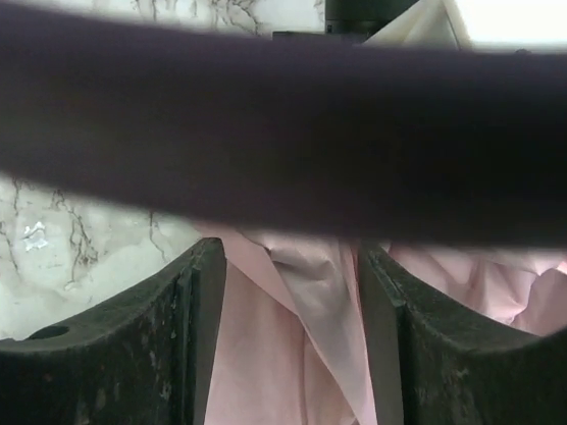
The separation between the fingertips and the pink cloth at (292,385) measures 11.7 centimeters.
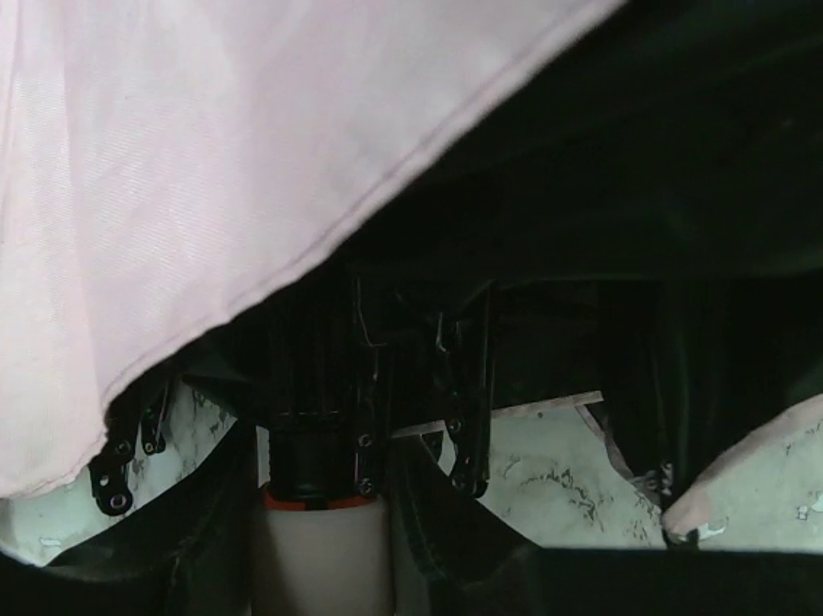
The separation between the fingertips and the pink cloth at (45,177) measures 8.2 centimeters.
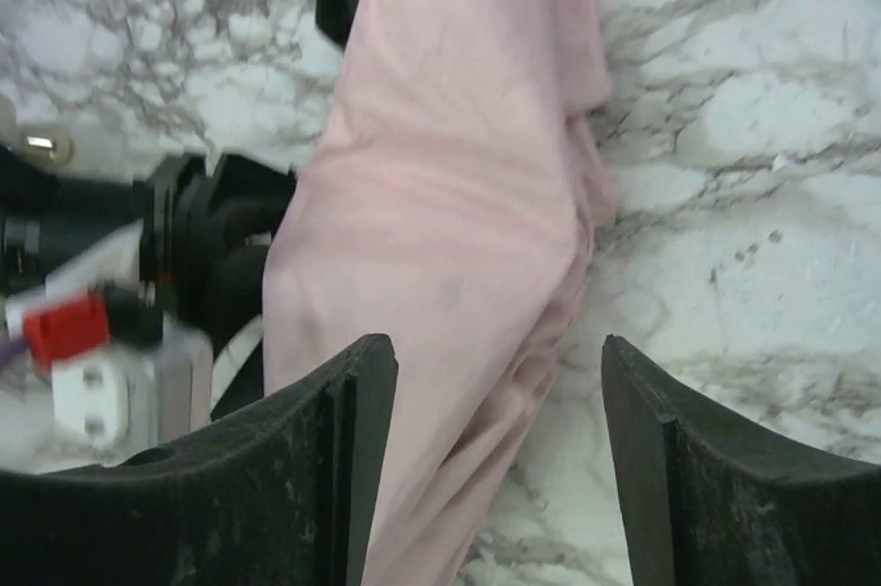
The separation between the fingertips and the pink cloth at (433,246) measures 11.0 centimeters.
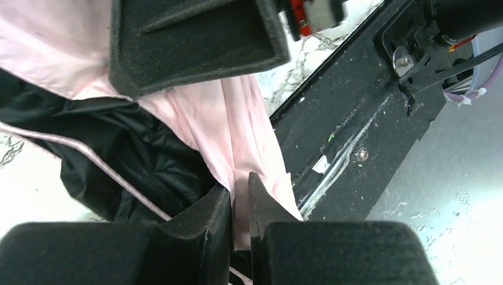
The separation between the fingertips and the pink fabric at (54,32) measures 11.5 centimeters.
